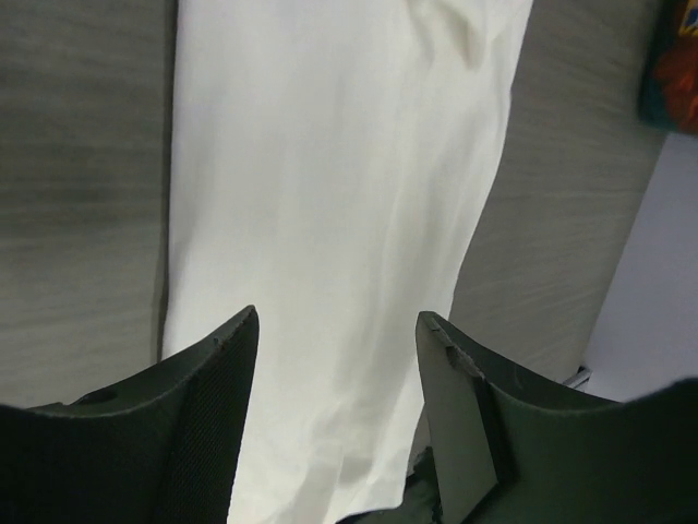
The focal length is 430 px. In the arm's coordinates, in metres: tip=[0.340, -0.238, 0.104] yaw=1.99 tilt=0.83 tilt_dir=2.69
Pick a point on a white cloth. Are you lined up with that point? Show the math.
White cloth: at (340, 124)
Going straight down, the gripper lands at: (226, 250)
Offset right in the picture ~ 0.074 m
Offset up in the picture ~ 0.057 m
Picture right, in the arm's axes = (cos(yaw), sin(yaw)) = (cos(1.99), sin(1.99)) = (-0.407, 0.913)
Picture up, in the arm's axes = (-sin(yaw), cos(yaw)) = (-0.913, -0.407)
Move = offset right * picture right + offset up * picture up = 0.074 * (-0.407, 0.913) + 0.057 * (-0.913, -0.407) = (-0.082, 0.044) m
Goal = tip + move = (0.340, -0.238) + (-0.082, 0.044) = (0.258, -0.194) m
Distance to move = sqrt((-0.082)**2 + 0.044**2) = 0.093 m
Lined up (within 0.02 m)? 0.093 >= 0.02, so no
